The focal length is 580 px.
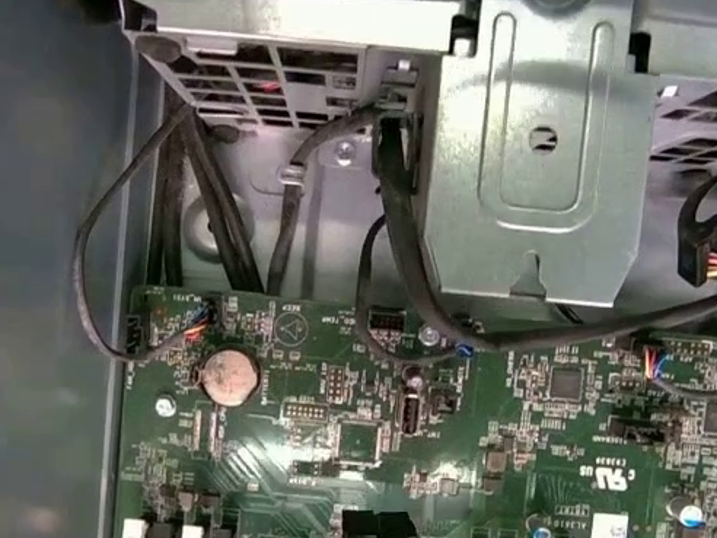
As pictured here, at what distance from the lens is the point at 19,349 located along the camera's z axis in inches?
5.55

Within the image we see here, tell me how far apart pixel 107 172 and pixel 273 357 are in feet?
0.279

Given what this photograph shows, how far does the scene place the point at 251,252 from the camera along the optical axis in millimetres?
222

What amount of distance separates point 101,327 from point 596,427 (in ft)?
0.590

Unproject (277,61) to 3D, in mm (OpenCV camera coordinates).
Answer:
(-20, -52, 146)

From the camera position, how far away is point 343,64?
0.477 feet

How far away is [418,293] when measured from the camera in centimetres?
14.4

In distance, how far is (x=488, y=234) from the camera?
0.424 ft

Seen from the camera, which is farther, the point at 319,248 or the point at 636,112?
the point at 319,248

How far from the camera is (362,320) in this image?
0.209 meters

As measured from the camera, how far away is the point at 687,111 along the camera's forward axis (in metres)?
0.161

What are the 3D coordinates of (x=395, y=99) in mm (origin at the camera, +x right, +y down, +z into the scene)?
(10, -47, 164)

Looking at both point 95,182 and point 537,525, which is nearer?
point 95,182

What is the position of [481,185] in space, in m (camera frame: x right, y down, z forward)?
(0.027, -0.018, 0.129)

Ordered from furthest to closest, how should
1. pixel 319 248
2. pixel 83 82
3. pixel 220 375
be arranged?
pixel 319 248, pixel 220 375, pixel 83 82

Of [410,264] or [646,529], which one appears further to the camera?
[646,529]

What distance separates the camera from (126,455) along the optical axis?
208 mm

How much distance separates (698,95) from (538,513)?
151 millimetres

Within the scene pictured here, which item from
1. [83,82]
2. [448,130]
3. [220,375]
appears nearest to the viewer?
[448,130]

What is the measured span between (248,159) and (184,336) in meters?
0.077

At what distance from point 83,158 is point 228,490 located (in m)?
0.127

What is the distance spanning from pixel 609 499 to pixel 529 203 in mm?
142

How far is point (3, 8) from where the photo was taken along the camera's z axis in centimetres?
12.6
